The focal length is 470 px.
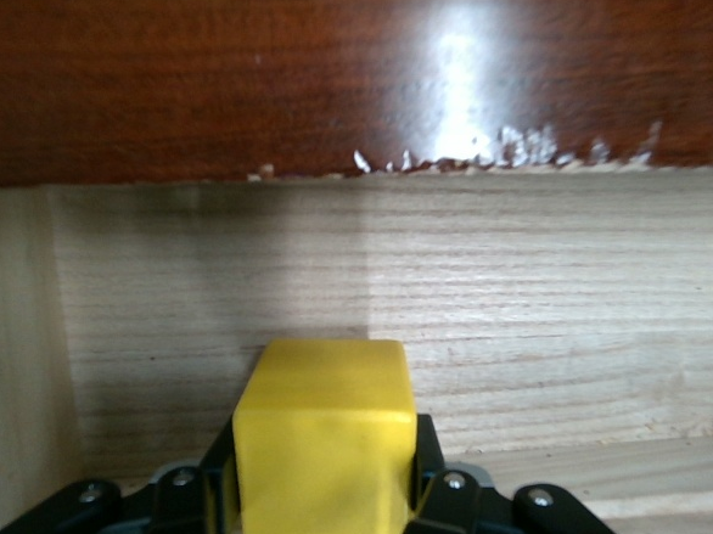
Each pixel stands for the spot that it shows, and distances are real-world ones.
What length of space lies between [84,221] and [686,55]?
20.2 centimetres

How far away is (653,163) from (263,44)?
3.80 inches

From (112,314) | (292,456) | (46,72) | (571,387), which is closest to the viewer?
(46,72)

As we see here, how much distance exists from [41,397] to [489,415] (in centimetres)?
18.0

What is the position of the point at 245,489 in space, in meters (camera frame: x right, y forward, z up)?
(-0.031, 0.131, -0.062)

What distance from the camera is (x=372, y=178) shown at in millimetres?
189

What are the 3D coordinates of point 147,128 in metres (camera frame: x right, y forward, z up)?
(-0.046, 0.105, 0.031)

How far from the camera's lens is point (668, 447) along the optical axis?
0.21 meters

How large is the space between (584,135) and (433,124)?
37mm

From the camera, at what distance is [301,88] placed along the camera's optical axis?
0.349 feet

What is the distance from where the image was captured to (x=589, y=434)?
8.49 inches

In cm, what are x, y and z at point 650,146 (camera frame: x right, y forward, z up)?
(7.1, 11.2, 2.9)

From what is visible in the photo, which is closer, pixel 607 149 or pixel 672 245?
pixel 607 149

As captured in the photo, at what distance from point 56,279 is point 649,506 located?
254 mm

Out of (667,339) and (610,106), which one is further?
(667,339)

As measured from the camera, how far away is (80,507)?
103mm

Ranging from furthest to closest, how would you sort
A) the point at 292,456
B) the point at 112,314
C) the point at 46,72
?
1. the point at 112,314
2. the point at 292,456
3. the point at 46,72

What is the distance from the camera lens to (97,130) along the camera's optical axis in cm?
10.5

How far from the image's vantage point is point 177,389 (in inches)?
7.69

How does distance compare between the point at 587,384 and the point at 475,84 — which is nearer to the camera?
the point at 475,84

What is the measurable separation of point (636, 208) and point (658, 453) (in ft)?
0.37

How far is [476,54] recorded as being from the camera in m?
0.11

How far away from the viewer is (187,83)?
0.10 meters
